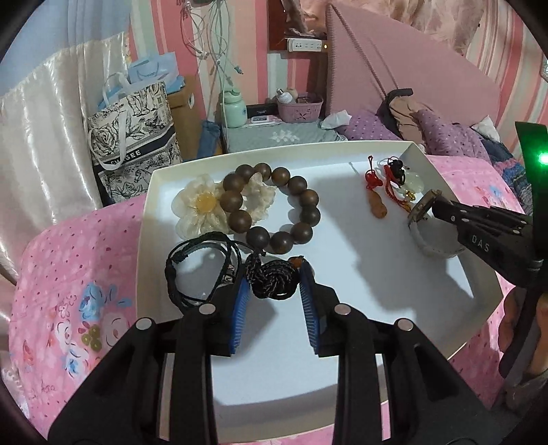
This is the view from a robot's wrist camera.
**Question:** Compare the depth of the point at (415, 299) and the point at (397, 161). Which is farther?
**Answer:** point at (397, 161)

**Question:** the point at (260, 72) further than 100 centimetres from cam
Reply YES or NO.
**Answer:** NO.

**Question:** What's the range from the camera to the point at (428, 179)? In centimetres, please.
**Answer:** 21.6

